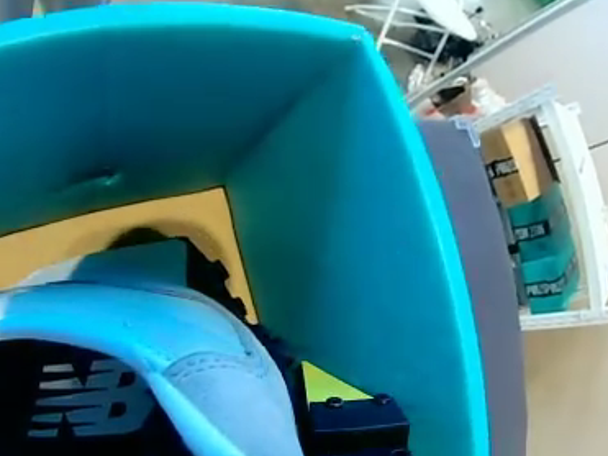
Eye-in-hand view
Of the two, the spot at 41,123 and the spot at 359,351, which one is farther back?
spot at 359,351
What's the distance from my viewpoint to the box wall located at 362,246 (m)? Leave out the unit.
0.108
For this image, is the spot at 36,95 less than 0.028 m away from the camera?
nope
Can you tell me whether the spot at 169,376 or the spot at 344,171 is closer to the camera?
spot at 169,376
